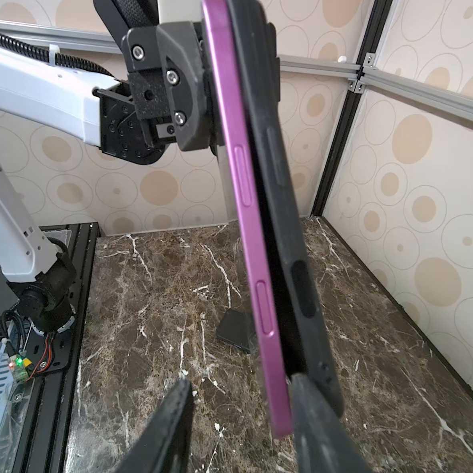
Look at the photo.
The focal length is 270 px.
Operator: How far do the fingertips need to slide left or right to match up with the black phone case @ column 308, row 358? Measure in cm.
Robot: 2.2 cm to the right or so.
Operator: Teleop check — nudging the hand 2 cm forward, would it still be short of the purple phone?
Robot: yes
Operator: Say the move that gets the fingers lined up with the purple phone. Measure in cm.
Robot: Approximately 0.5 cm to the left and 10.0 cm up.
Operator: vertical offset of the black phone case from the tool axis in the end effector's frame? Measure in cm.
Robot: I'd say 1.5 cm up.
